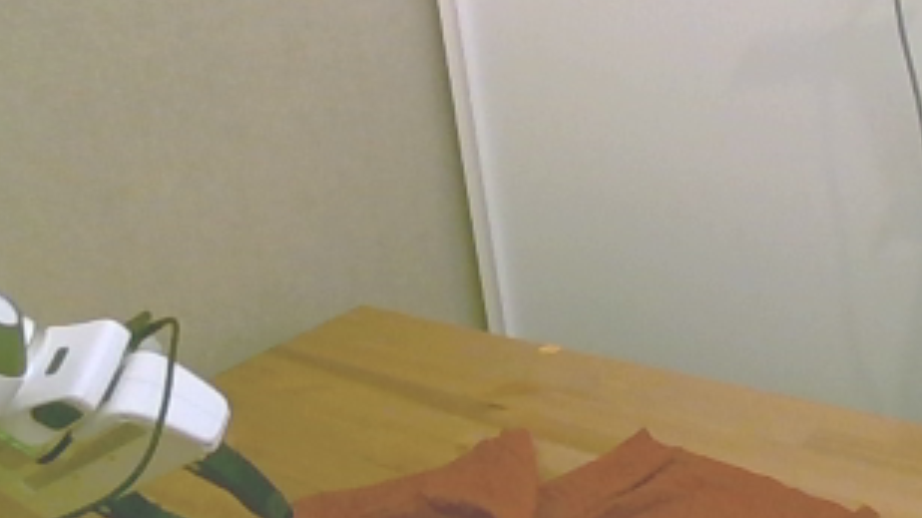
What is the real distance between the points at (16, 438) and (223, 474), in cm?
13.4
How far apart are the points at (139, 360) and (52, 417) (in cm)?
6.0
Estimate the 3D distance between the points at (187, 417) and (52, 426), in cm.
8.1
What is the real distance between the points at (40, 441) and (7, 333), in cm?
11.8
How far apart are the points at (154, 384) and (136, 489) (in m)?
0.15
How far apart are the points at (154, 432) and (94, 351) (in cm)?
6.5
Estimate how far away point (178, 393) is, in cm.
75.2
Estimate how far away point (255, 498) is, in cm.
81.8
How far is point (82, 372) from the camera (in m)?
0.72
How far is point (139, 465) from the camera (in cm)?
78.4
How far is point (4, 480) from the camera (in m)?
0.82
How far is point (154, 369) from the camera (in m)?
0.75
